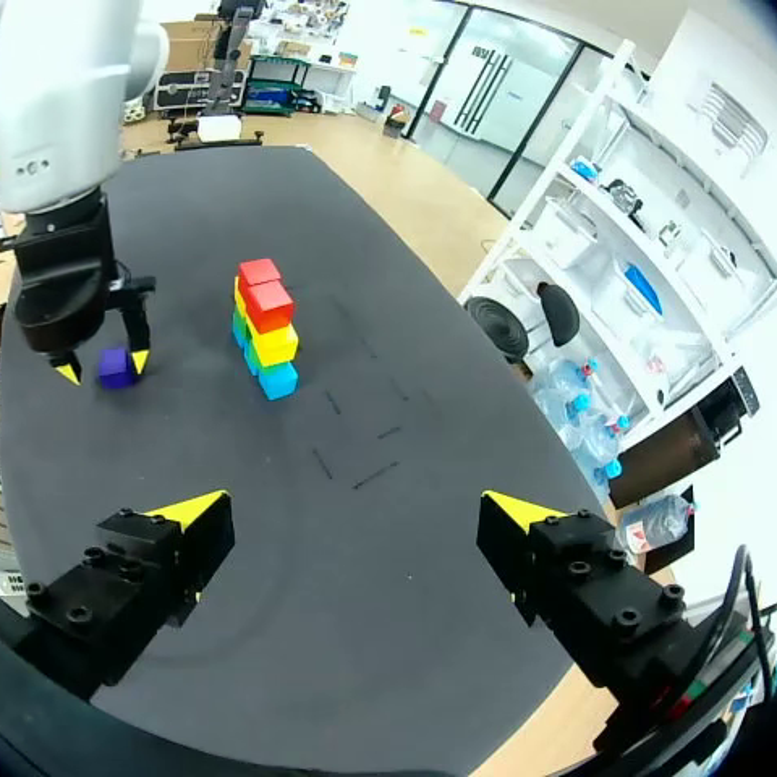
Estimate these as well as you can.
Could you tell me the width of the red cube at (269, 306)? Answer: To fit around the red cube at (269, 306), the fingers should spread 3.6 cm.
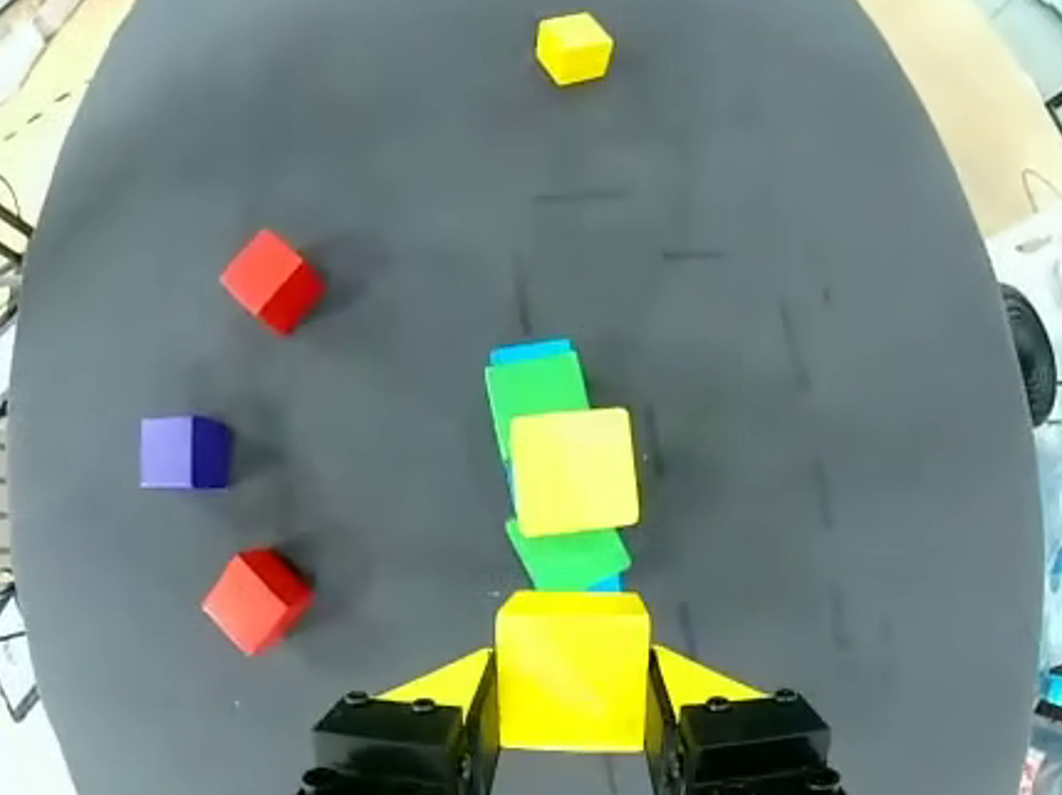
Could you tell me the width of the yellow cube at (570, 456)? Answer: To fit around the yellow cube at (570, 456), the fingers should spread 3.0 cm.
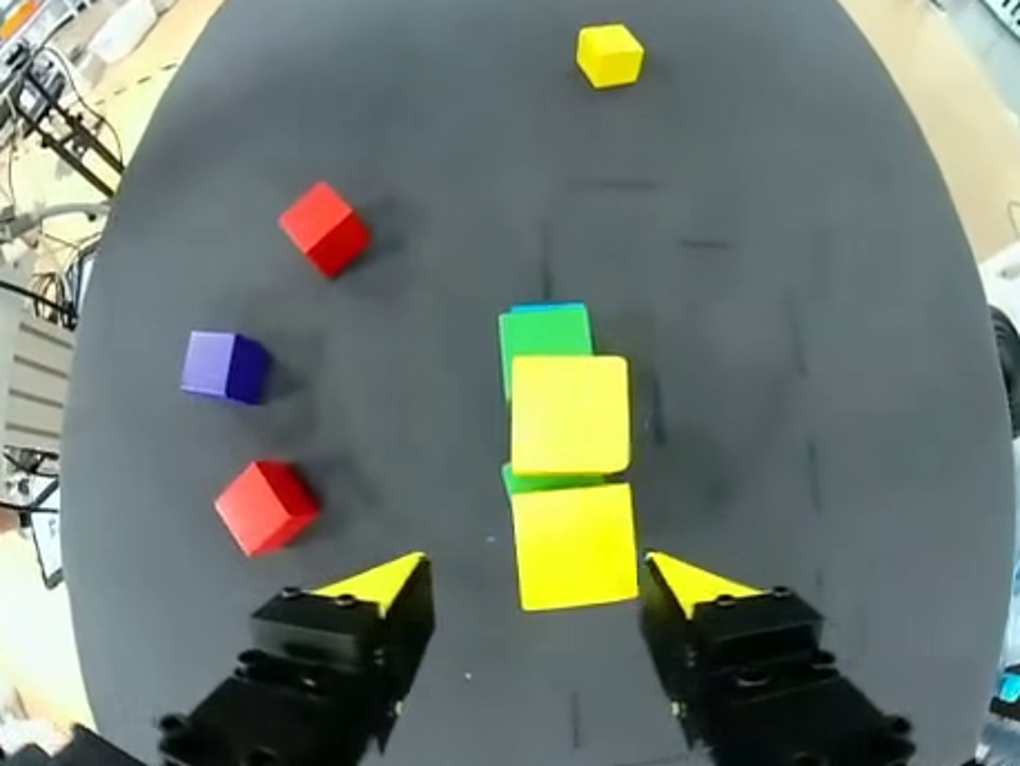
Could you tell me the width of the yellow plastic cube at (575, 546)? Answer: To fit around the yellow plastic cube at (575, 546), the fingers should spread 2.9 cm.
